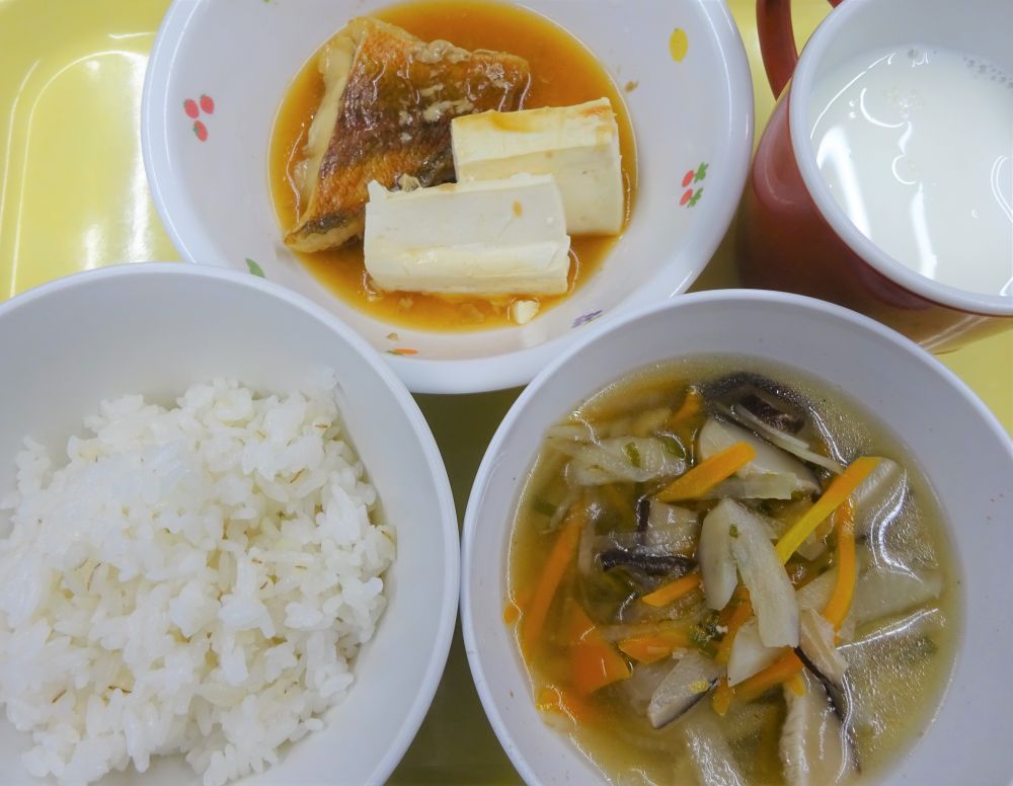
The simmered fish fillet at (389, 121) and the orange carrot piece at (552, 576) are 0.120 metres apart.
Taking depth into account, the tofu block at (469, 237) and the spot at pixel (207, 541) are 0.091 metres apart.
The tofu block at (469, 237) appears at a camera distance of 0.241 metres.
